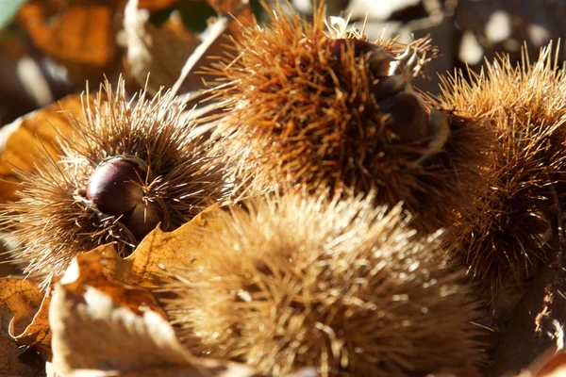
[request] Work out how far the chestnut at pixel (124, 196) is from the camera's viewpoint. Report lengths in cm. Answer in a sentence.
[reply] The camera is separated from the chestnut at pixel (124, 196) by 30.0 cm.
